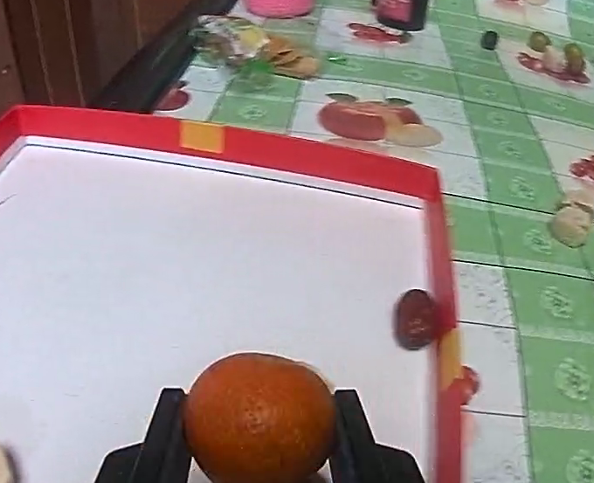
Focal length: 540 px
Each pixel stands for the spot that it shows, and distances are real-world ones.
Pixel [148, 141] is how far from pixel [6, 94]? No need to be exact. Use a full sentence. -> As the crow flies, pixel [6, 94] to pixel [148, 141] is 1.39 m.
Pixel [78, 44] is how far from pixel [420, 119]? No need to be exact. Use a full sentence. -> As the crow flies, pixel [420, 119] to pixel [78, 44] is 1.35 m.
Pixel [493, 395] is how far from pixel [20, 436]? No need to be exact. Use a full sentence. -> As the crow flies, pixel [20, 436] to pixel [493, 395] is 0.20 m.
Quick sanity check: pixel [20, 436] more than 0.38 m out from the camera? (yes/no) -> No
